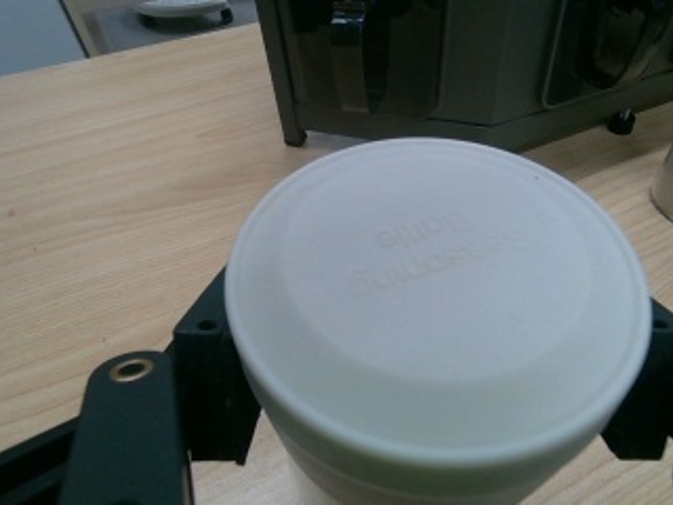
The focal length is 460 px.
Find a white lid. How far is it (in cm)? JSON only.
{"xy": [438, 308], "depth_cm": 6.6}
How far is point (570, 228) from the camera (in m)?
0.076
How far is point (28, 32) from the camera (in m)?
1.368
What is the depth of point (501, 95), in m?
0.276
